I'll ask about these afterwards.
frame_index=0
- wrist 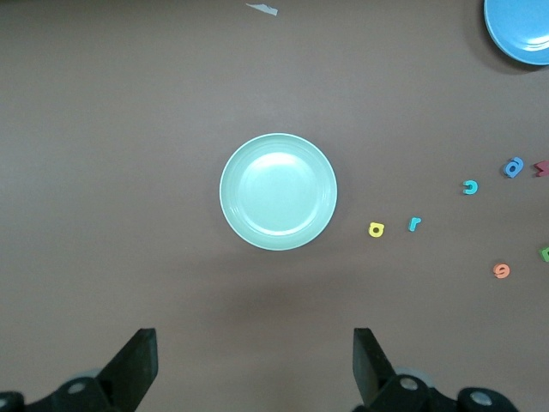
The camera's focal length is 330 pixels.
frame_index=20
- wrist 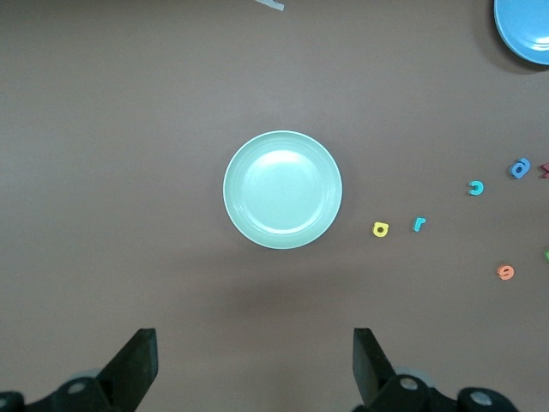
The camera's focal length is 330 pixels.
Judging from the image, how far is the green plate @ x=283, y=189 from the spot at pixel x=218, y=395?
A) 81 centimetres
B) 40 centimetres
B
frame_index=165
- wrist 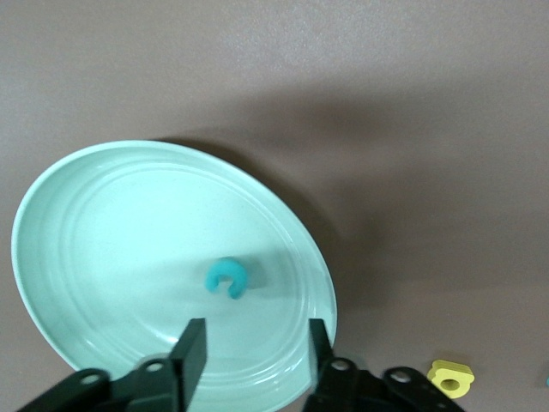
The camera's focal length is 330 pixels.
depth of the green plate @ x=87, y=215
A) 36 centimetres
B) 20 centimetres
B
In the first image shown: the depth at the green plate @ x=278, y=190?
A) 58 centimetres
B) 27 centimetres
A
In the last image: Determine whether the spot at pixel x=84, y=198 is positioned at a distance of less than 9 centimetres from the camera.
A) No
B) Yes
A
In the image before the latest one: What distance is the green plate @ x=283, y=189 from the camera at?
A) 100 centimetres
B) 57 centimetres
B
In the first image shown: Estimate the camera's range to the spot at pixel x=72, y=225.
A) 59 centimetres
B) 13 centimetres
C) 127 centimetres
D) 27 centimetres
A
